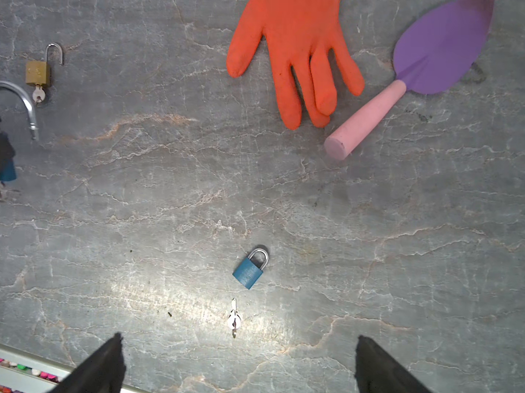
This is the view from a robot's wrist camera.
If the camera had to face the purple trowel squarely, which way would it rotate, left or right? Right
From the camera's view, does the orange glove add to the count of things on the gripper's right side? Yes
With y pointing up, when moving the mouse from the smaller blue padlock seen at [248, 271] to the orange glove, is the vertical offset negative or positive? Positive
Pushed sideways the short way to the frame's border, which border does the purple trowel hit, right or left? Right
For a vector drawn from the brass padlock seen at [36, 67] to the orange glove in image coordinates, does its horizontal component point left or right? Right
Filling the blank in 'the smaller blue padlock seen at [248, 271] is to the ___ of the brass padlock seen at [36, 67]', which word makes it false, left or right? Left
